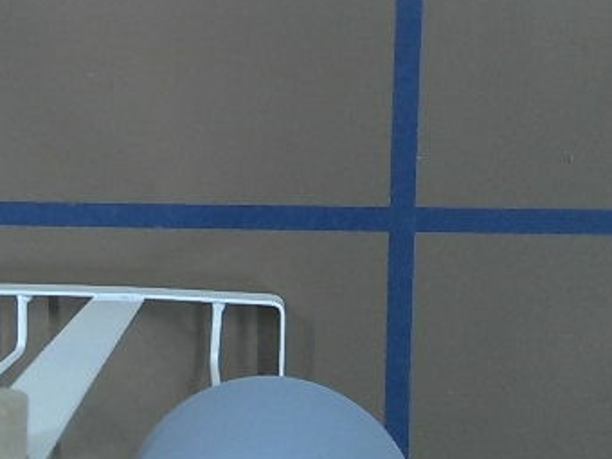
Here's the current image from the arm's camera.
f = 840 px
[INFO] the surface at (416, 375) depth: 0.347 metres.
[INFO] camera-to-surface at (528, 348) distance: 0.347 metres.
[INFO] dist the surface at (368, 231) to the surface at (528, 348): 0.078 metres.
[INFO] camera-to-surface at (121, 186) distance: 0.334 metres.
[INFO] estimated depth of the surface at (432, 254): 0.341 metres.
